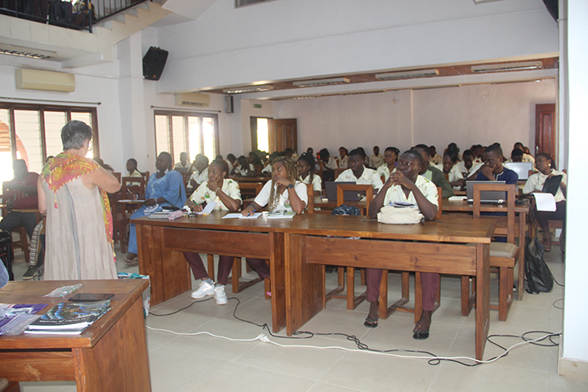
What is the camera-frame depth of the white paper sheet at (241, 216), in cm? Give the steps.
Edges: (223, 216), (261, 215)
True size across the line of sight ≈ 30.4 cm
Size in pixels = √((261 − 223)² + (216 − 215)²) = 38 px
Focal length ≈ 440 px
Distance from the camera = focal length × true size / size in pixels = 440 × 30.4 / 38 = 352.0 cm
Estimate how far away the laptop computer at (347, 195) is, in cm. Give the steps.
Edges: (325, 192), (357, 192)
True size across the line of sight ≈ 35.8 cm
Size in pixels = 357 − 325 = 32 px
Distance from the camera = focal length × true size / size in pixels = 440 × 35.8 / 32 = 492.2 cm
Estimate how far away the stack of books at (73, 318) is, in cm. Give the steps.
Edges: (24, 333), (109, 299)
True size across the line of sight ≈ 31.2 cm
Size in pixels = √((109 − 24)² + (333 − 299)²) = 92 px
Distance from the camera = focal length × true size / size in pixels = 440 × 31.2 / 92 = 149.2 cm
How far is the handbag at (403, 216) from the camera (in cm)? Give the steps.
Edges: (377, 215), (423, 216)
True size across the line of sight ≈ 31.0 cm
Size in pixels = √((423 − 377)² + (216 − 215)²) = 46 px
Distance from the camera = focal length × true size / size in pixels = 440 × 31.0 / 46 = 296.5 cm
